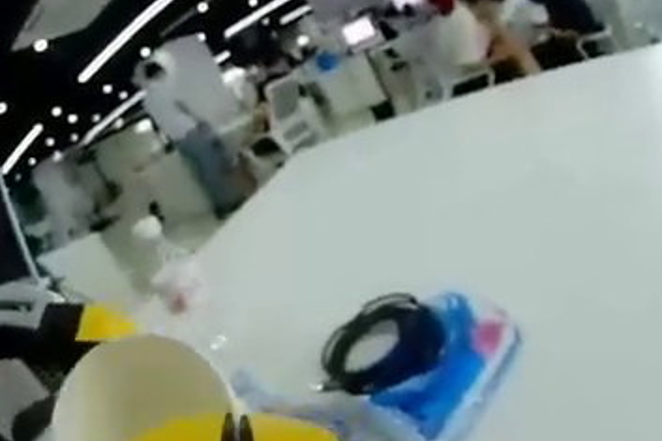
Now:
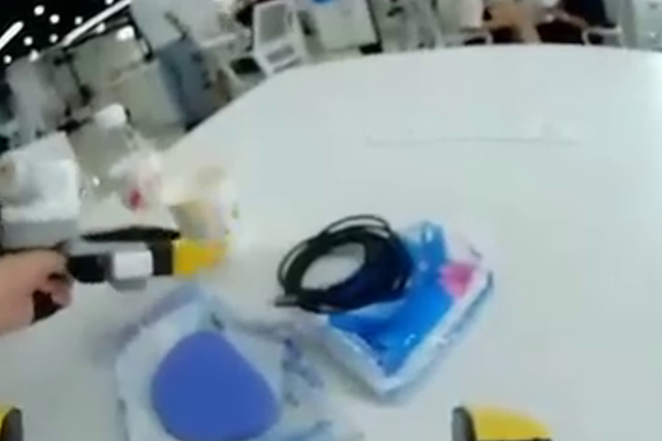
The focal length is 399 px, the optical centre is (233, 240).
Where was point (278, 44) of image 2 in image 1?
[293, 120]
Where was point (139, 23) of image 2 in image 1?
[155, 116]
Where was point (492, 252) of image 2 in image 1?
[516, 306]
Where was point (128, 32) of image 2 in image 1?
[146, 125]
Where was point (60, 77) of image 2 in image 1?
[86, 175]
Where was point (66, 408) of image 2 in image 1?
out of view
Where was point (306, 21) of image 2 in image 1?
[316, 92]
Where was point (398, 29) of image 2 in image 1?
[404, 83]
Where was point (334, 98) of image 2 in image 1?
[353, 173]
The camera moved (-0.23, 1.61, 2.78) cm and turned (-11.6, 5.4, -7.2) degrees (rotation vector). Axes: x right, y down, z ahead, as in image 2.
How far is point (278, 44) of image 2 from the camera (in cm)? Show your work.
Same point in image 1: (293, 120)
Lens distortion: too large to triangulate
Depth by eye ≈ 271.9 cm
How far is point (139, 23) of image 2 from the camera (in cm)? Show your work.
Same point in image 1: (155, 116)
Lens distortion: too large to triangulate
Depth by eye ≈ 318.0 cm
